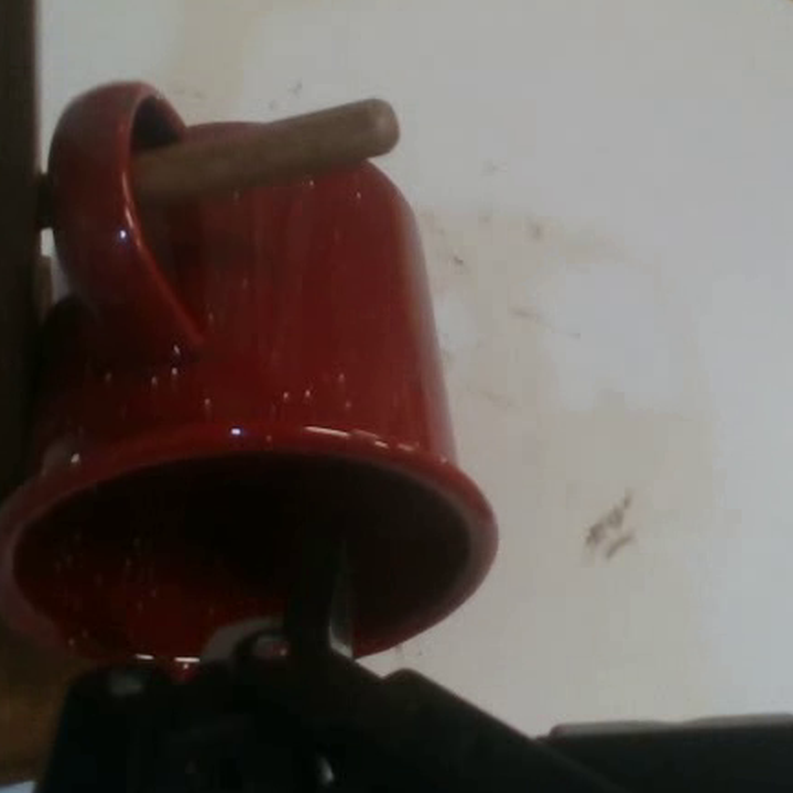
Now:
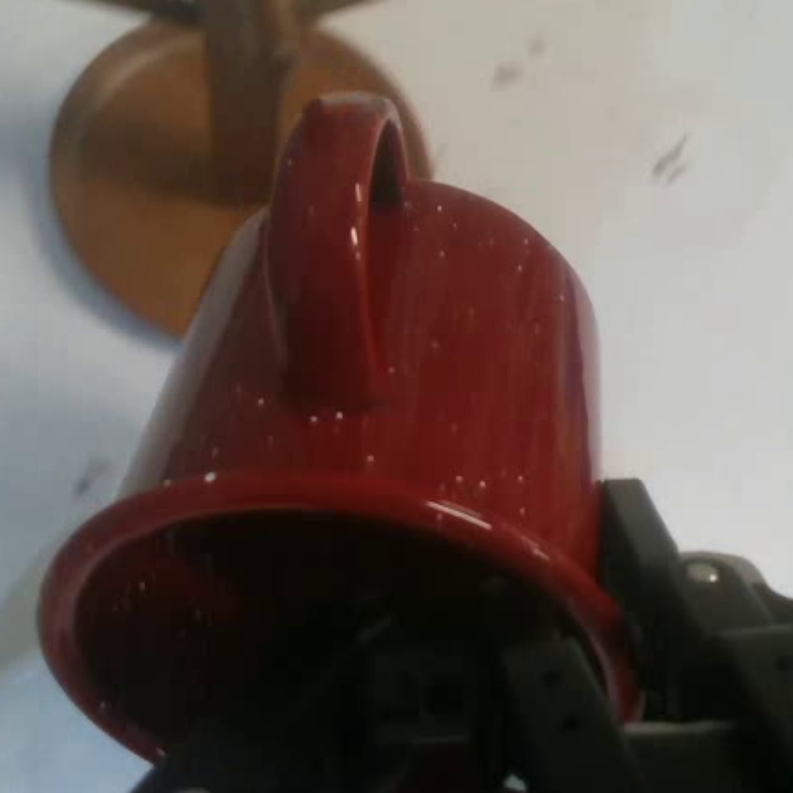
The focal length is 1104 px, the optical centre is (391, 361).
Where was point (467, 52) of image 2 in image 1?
hidden
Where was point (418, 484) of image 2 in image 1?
moved
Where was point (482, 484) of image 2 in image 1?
moved
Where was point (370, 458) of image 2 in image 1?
moved
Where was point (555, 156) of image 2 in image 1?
hidden
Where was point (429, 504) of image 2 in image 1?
moved
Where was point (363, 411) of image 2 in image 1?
moved
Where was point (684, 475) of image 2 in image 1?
out of view
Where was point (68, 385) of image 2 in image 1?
out of view
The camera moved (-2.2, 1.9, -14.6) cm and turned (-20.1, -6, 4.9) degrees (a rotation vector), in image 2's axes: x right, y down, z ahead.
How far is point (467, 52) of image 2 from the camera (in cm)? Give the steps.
Match in image 1: hidden, so can't triangulate
Depth ≈ 48.0 cm
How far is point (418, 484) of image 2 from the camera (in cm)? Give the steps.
Match in image 1: it moved, so can't triangulate
Depth ≈ 13.7 cm
